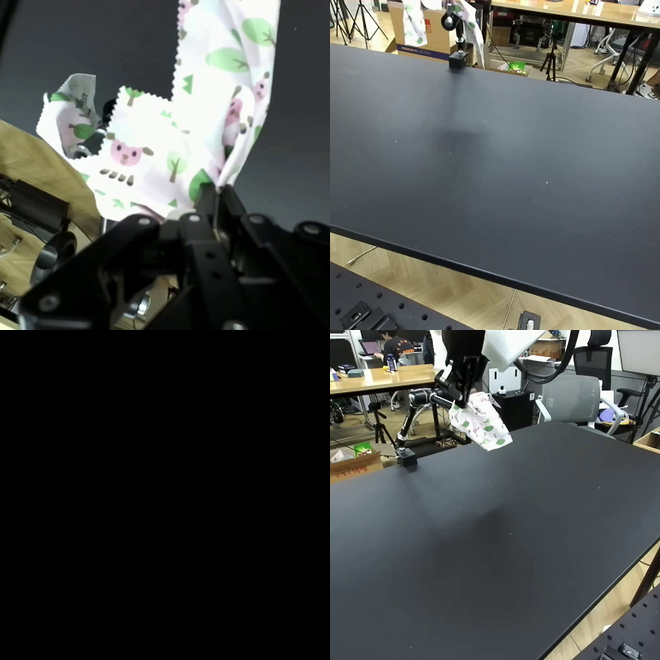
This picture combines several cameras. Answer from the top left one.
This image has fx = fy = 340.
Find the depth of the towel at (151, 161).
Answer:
0.166 m
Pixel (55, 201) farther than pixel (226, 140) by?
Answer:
1.998 m
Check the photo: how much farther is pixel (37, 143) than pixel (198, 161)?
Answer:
1.730 m
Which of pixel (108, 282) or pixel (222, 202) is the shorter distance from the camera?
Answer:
pixel (108, 282)
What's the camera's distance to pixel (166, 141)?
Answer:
0.164 m
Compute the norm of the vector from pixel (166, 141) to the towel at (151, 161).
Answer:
0.012 m
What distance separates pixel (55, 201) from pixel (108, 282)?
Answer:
2.188 m
